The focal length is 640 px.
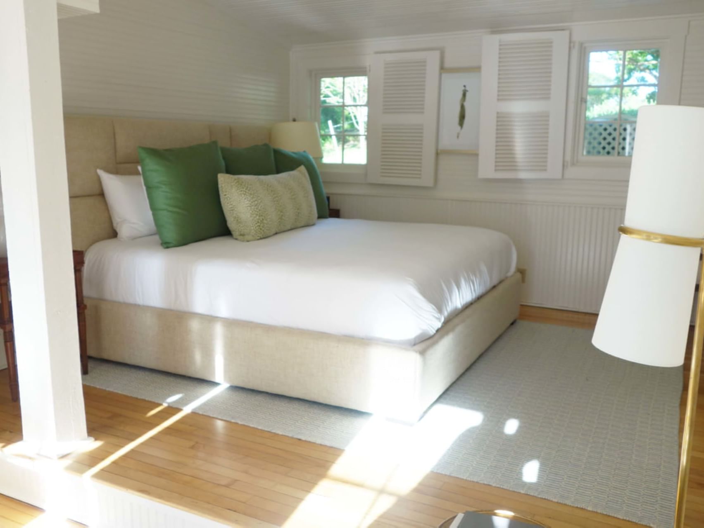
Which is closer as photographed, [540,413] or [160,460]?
[160,460]

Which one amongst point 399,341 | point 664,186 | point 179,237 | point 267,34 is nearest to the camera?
point 664,186

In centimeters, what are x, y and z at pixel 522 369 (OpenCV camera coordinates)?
(93, 58, 352)

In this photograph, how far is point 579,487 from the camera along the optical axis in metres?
2.29

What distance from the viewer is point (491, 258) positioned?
3803 millimetres

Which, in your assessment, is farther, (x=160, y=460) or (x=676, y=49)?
(x=676, y=49)

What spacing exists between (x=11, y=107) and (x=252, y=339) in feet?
4.51

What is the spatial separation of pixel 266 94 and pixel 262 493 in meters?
3.92

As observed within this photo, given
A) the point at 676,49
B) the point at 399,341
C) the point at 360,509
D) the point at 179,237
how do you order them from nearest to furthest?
1. the point at 360,509
2. the point at 399,341
3. the point at 179,237
4. the point at 676,49

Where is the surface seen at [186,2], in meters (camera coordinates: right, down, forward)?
(-1.15, -1.81, 4.45)

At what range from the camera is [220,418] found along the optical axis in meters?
2.82

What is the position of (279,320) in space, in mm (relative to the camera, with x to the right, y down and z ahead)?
(-332, 260, 2947)

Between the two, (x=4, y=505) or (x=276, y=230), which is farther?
(x=276, y=230)

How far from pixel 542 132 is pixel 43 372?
12.4 ft

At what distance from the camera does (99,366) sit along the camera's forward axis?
3441 millimetres

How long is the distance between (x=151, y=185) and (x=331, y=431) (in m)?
1.65

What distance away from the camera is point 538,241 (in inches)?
196

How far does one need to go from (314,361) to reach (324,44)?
3567 mm

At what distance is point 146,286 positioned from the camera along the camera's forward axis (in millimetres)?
3260

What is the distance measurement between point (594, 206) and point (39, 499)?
398cm

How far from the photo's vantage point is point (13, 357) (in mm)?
2998

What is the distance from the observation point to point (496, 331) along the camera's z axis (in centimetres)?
386

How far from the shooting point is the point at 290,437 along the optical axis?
2648 millimetres
